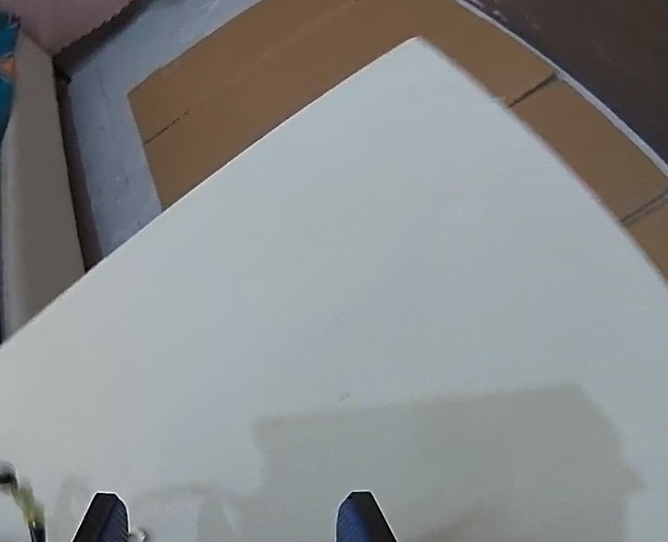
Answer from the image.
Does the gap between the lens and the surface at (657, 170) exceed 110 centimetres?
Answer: Nope
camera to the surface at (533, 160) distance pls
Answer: 17.6 centimetres
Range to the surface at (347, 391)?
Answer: 16.6 centimetres
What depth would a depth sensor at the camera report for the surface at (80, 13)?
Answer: 129.3 centimetres
